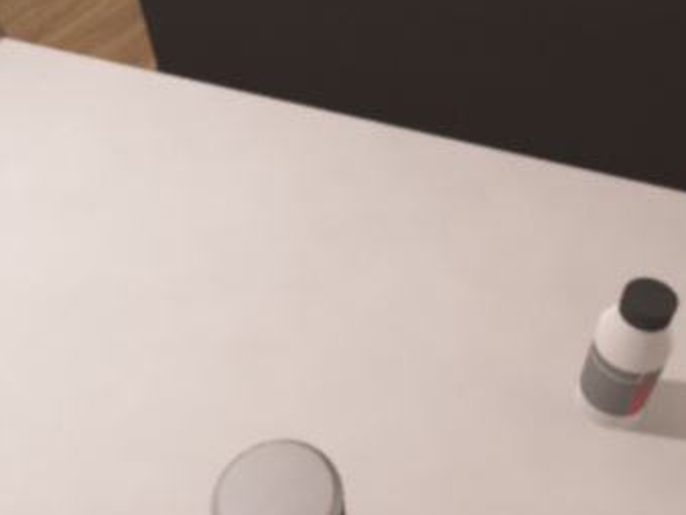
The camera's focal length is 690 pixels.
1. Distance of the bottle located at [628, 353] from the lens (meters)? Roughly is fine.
0.38 m
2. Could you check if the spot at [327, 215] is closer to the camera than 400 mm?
No
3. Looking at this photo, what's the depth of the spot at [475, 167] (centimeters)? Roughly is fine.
63 cm
